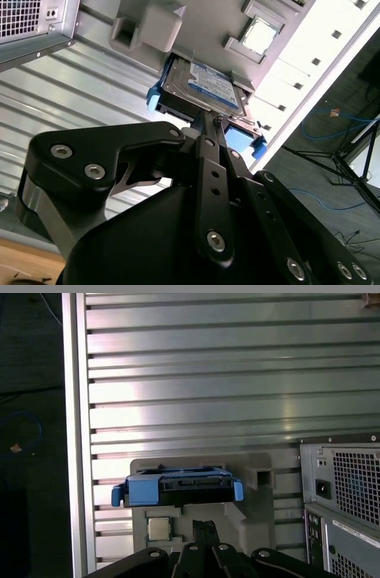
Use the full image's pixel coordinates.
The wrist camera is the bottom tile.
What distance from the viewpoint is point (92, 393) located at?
36.8cm

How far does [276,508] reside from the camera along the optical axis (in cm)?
36.9

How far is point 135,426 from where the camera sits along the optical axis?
0.369 metres

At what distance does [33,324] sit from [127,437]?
4.075ft

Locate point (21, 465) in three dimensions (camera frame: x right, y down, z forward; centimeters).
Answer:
(-85.2, 14.1, 117.0)

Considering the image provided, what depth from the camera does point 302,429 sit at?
37.4 cm

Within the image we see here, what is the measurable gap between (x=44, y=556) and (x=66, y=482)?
38.7 cm

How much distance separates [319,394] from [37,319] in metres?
1.398

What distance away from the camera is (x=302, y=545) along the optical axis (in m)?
0.366

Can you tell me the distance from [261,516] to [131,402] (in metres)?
0.268

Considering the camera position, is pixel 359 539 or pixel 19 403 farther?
pixel 19 403

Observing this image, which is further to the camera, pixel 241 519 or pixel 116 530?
pixel 116 530

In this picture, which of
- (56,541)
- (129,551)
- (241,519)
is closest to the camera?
(241,519)

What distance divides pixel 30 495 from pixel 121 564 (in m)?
1.338

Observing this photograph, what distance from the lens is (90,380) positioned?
0.371 metres

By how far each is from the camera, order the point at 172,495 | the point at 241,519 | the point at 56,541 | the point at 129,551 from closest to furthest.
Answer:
the point at 172,495 → the point at 241,519 → the point at 129,551 → the point at 56,541

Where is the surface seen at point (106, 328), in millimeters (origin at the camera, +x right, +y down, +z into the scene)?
(-134, -175, 372)

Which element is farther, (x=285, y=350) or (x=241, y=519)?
(x=285, y=350)

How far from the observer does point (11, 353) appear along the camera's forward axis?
119.3 centimetres

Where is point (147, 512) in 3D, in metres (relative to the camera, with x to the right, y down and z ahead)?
(-0.064, 0.110, 0.348)

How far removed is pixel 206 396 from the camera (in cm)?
37.2

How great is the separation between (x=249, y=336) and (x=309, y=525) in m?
0.307

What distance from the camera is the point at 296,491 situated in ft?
1.212
